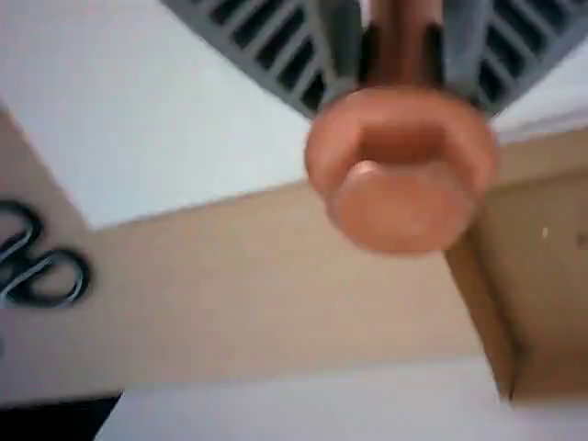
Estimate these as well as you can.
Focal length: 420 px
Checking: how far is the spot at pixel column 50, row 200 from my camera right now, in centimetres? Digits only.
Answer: 35.6
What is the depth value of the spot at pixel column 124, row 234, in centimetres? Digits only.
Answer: 36.1
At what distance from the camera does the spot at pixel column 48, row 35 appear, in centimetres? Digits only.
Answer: 28.7
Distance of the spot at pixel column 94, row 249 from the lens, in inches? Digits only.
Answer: 14.5
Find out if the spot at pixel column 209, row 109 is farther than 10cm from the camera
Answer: yes
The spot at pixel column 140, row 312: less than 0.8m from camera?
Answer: yes
